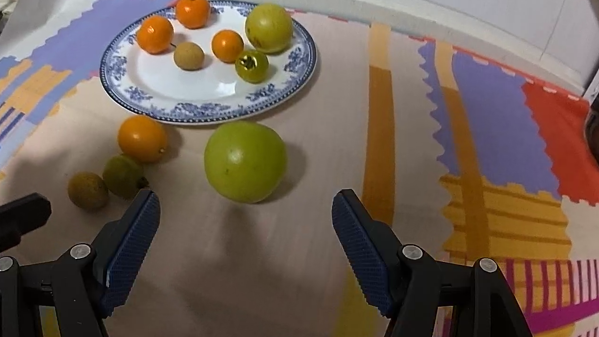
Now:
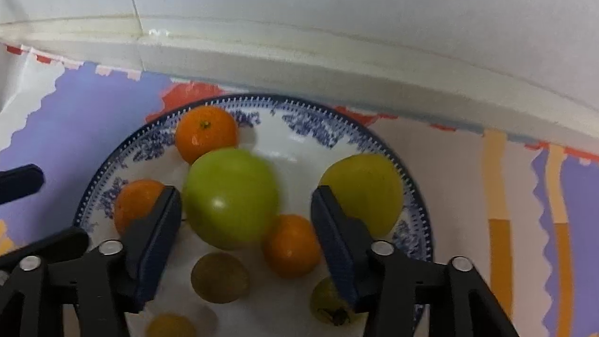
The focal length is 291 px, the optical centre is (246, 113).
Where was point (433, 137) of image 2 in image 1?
[331, 23]
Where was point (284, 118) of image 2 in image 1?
[238, 10]
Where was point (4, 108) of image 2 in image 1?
[47, 22]
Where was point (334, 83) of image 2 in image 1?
out of view
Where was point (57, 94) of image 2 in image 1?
[93, 10]
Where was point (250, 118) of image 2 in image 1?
[218, 9]
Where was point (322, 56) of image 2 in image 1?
out of view
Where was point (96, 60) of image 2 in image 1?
out of view
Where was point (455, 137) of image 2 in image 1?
[348, 25]
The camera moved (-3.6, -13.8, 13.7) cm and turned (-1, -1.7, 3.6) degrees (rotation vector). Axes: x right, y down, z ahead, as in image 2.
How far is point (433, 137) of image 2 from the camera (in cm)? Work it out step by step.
Match in image 1: (331, 23)
Lens distortion: too large to triangulate
Estimated depth ~ 18.5 cm
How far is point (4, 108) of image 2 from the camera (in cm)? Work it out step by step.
Match in image 1: (47, 22)
Lens distortion: too large to triangulate
Estimated depth ~ 26.7 cm
